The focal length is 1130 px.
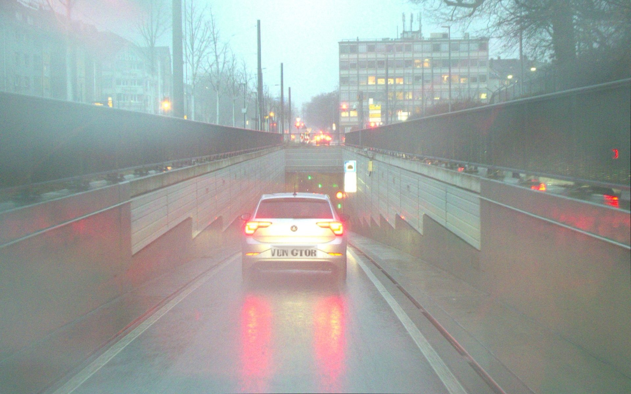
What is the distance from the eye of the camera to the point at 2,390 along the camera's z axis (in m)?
8.01

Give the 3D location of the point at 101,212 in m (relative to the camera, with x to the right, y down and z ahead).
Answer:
(-2.43, 0.22, 12.91)

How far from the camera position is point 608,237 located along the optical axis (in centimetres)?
922

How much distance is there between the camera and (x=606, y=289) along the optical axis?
9.24 m

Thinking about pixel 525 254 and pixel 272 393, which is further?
pixel 272 393

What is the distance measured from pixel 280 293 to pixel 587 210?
7744 mm

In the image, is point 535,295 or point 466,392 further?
point 535,295

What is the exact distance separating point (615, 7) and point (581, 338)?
127 ft

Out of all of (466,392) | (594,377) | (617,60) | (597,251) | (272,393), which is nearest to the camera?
(466,392)

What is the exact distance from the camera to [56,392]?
8.03m

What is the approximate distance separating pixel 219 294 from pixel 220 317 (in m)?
0.37

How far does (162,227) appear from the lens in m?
18.1

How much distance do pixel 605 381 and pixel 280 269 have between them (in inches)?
351

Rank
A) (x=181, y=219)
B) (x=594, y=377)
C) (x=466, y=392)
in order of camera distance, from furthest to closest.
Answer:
(x=181, y=219), (x=594, y=377), (x=466, y=392)

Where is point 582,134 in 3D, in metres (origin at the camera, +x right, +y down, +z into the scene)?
(2.63, -0.57, 11.00)

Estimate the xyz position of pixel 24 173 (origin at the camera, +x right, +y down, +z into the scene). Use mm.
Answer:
(-2695, -182, 10503)

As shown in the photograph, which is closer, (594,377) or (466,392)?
(466,392)

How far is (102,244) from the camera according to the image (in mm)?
13054

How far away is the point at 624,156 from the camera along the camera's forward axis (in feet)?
31.5

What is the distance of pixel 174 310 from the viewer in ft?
44.1

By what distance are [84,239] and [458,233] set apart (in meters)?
8.63

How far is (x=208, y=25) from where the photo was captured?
128 ft

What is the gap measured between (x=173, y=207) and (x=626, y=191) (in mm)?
11128
